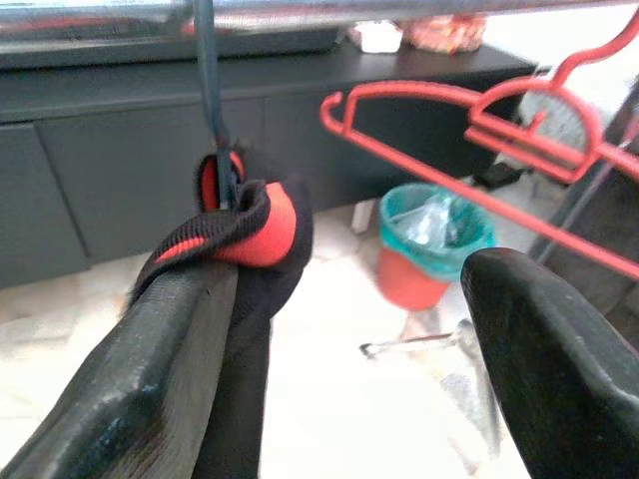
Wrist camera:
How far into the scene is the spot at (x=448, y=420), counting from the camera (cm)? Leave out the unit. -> 78.1
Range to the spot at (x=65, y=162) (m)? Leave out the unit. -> 0.595
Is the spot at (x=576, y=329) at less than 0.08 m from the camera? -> yes
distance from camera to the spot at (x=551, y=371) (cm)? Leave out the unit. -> 6.4
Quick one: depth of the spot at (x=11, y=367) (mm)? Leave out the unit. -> 771
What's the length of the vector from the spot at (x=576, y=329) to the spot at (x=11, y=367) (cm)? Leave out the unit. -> 98.5
